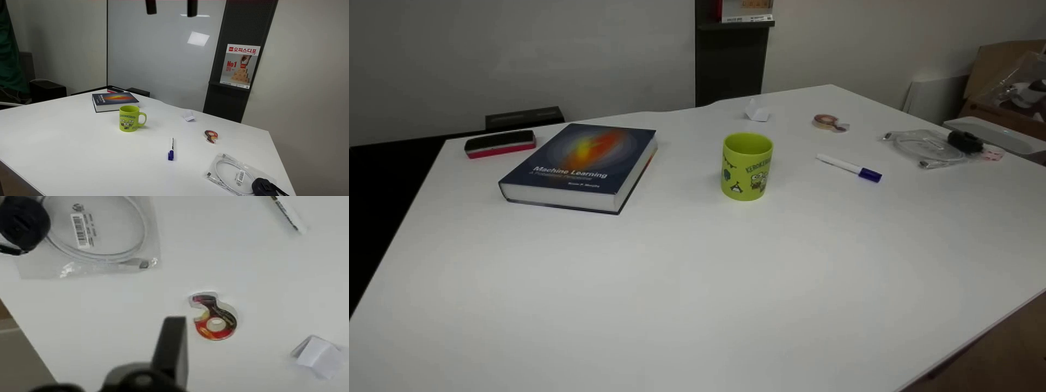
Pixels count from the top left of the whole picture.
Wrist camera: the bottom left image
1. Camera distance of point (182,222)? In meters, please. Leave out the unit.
0.620
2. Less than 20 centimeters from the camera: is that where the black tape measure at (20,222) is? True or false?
false
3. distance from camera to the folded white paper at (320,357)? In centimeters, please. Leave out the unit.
77.5
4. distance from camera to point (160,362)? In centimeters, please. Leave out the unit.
12.9
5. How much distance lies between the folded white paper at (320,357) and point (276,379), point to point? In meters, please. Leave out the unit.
0.097
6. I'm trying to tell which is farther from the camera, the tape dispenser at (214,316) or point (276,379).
point (276,379)
